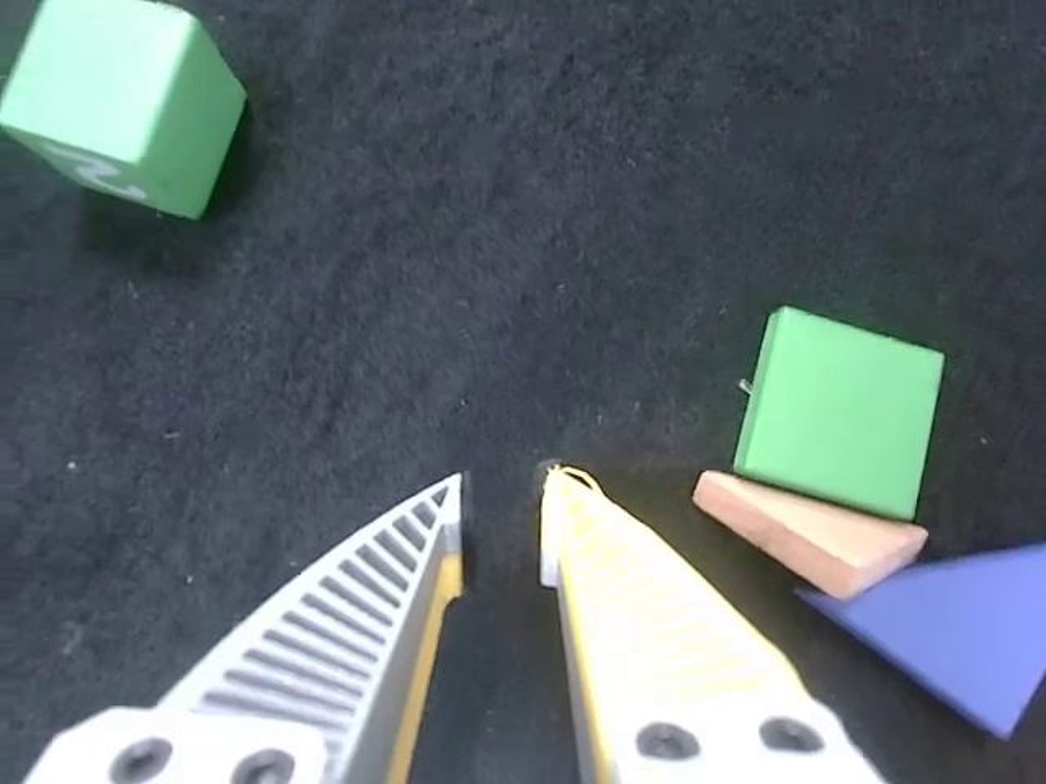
length of the tan triangle at column 814, row 536 (mm): 35
estimated width of the tan triangle at column 814, row 536 (mm): 14
